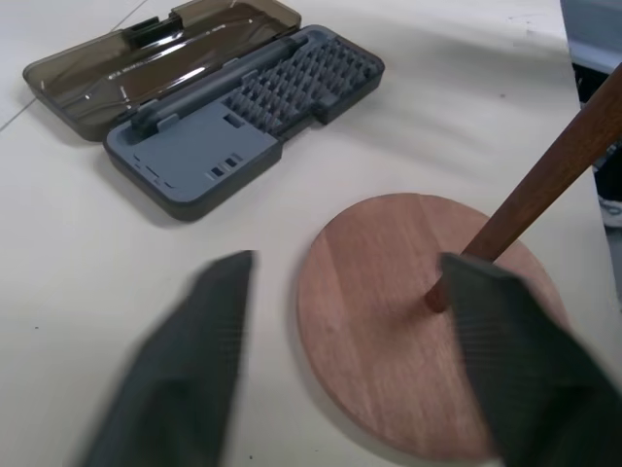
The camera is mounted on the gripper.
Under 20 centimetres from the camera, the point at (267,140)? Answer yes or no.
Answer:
no
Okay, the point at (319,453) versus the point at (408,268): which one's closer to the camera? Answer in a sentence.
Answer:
Depth-wise, of the point at (319,453) and the point at (408,268), the nearer is the point at (319,453).
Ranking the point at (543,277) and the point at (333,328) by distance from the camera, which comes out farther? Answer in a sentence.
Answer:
Of the point at (543,277) and the point at (333,328), the one farther from the camera is the point at (543,277).
